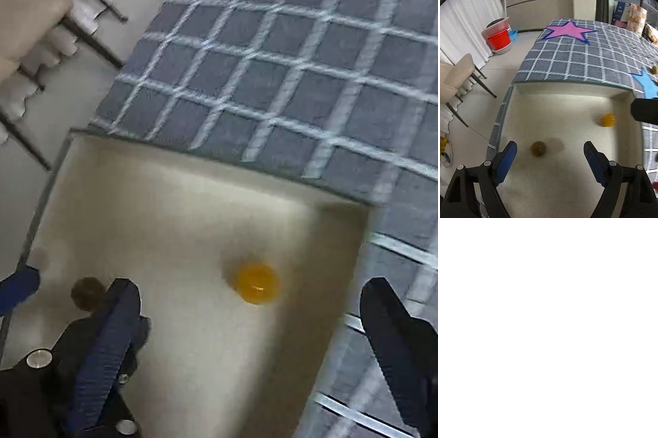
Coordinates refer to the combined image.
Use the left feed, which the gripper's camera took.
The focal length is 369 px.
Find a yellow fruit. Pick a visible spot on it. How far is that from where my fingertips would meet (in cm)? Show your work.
Where the fingertips would meet: pixel (251, 290), depth: about 12.9 cm
Yellow fruit: pixel (255, 283), depth: about 17.5 cm
Forward = object depth - fingertip depth = 17.5 - 12.9 = 4.6 cm
Right of the fingertips: about 0.2 cm
Down from the fingertips: about 0.9 cm
Distance = sqrt(forward^2 + right^2 + down^2) = sqrt(4.6^2 + 0.2^2 + 0.9^2) = 4.7 cm
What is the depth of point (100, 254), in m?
0.234
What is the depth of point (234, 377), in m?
0.178
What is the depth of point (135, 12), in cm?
123.7
